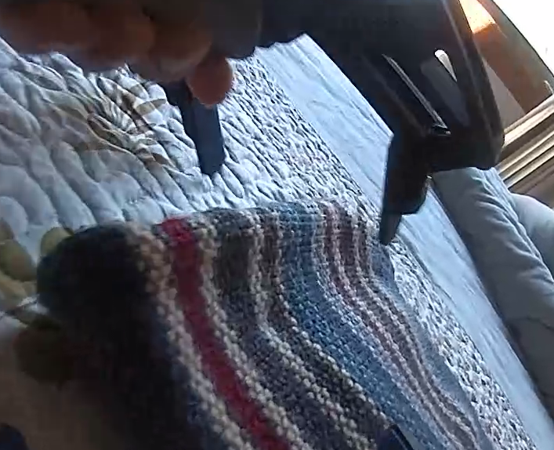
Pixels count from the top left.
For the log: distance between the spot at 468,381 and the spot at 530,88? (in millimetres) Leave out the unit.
1647
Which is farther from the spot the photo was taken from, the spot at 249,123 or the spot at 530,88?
spot at 530,88
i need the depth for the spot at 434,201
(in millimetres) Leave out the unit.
849
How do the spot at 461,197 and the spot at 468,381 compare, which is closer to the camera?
spot at 468,381
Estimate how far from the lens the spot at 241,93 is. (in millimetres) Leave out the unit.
382
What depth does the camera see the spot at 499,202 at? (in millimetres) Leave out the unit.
881
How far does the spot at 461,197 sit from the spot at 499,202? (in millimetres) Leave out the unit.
78
